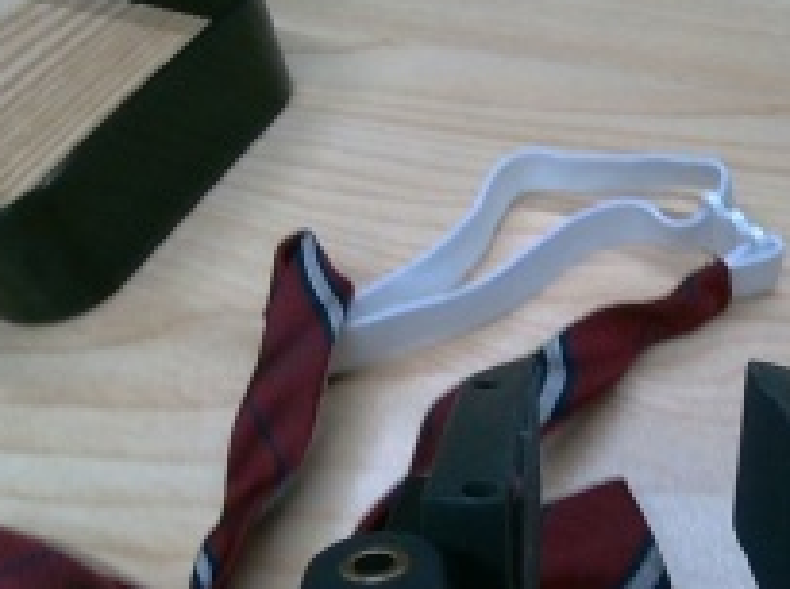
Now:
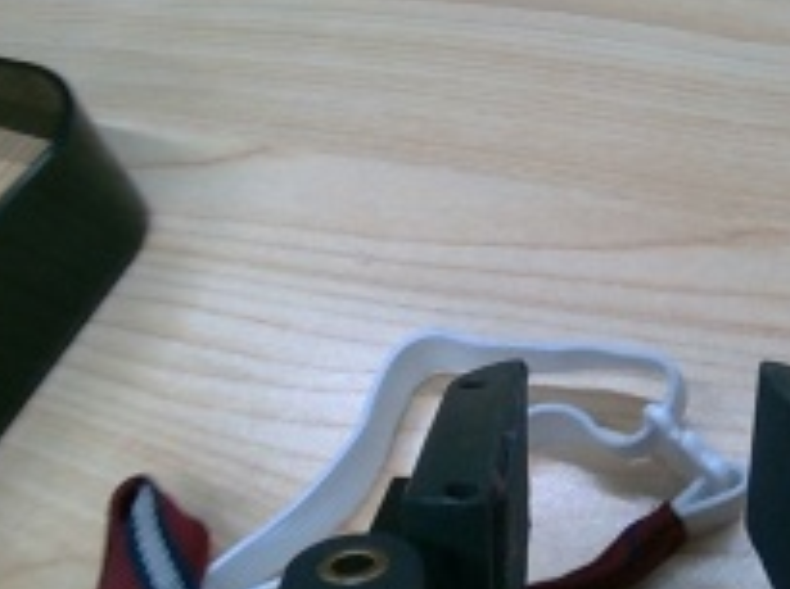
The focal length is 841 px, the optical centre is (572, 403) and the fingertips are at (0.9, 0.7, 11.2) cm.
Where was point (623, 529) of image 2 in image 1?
[686, 276]
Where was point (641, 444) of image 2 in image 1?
[699, 224]
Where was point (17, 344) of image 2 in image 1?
[185, 166]
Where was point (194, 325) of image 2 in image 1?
[330, 159]
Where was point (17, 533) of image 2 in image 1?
[187, 294]
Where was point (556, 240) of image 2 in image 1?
[627, 109]
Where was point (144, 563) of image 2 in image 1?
[307, 285]
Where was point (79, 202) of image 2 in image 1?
[237, 63]
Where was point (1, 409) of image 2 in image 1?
[177, 205]
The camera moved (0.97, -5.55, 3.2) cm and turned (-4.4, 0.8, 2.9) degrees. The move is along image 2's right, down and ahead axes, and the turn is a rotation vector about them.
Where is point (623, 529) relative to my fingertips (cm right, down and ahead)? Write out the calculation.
Same point in image 1: (686, 276)
Lens distortion: small
Corrected for the turn = (686, 276) rotated by (4.4, -0.8, -2.9) degrees = (667, 204)
Parallax in y = 204 - 529 = -325 px
Pixels from centre = 204 - 403 = -199 px
Depth = (focal length · move down - pixels from centre · move ahead) / parallax = (841 · (-5.55) - (-199) · 3.2) / (-325) = (-4667.55 - (-636.8)) / (-325) = -4030.75 / (-325) = 12.4 cm
Right of the camera = (x - centre x) · depth / focal length = (623 - 572) · 12.4 / 841 = 0.8 cm
Down from the camera = (y - centre y) · depth / focal length = (529 - 403) · 12.4 / 841 = 1.9 cm
From the fingertips = (right, down, depth) - fingertips = (0.8, 1.9, 12.4) - (0.9, 0.7, 11.2) = (-0.1, 1.2, 1.2) cm
If I closed now, would that point be between the fingertips? maybe
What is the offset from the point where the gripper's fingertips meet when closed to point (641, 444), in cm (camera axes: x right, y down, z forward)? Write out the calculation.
Same point in image 1: (699, 224)
Lens distortion: small
Corrected for the turn = (699, 224) rotated by (4.4, -0.8, -2.9) degrees = (678, 150)
Parallax in y = 150 - 444 = -294 px
Pixels from centre = 150 - 403 = -253 px
Depth = (focal length · move down - pixels from centre · move ahead) / parallax = (841 · (-5.55) - (-253) · 3.2) / (-294) = (-4667.55 - (-809.6)) / (-294) = -3857.95 / (-294) = 13.1 cm
Right of the camera = (x - centre x) · depth / focal length = (641 - 572) · 13.1 / 841 = 1.1 cm
Down from the camera = (y - centre y) · depth / focal length = (444 - 403) · 13.1 / 841 = 0.6 cm
From the fingertips = (right, down, depth) - fingertips = (1.1, 0.6, 13.1) - (0.9, 0.7, 11.2) = (0.2, -0.1, 1.9) cm
If I closed now, would that point be between the fingertips? no
